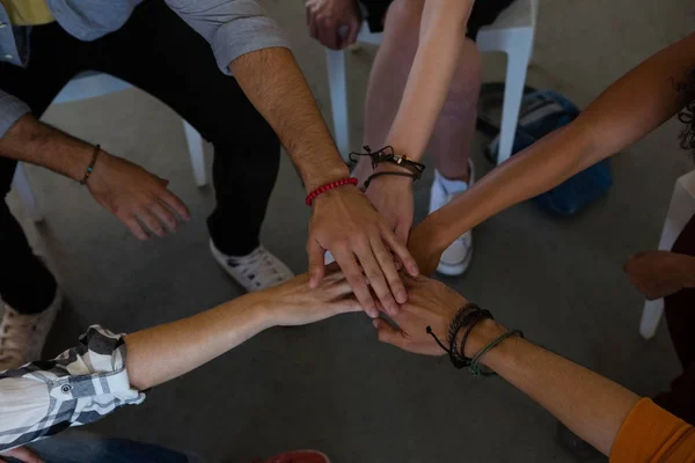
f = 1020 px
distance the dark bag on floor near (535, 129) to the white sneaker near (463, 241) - 43 cm
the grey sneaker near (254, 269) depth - 243 cm
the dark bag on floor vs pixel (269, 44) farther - the dark bag on floor
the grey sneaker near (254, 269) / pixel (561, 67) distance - 117 cm
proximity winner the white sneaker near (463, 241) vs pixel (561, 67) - the white sneaker near (463, 241)
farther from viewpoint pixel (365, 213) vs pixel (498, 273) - pixel (498, 273)
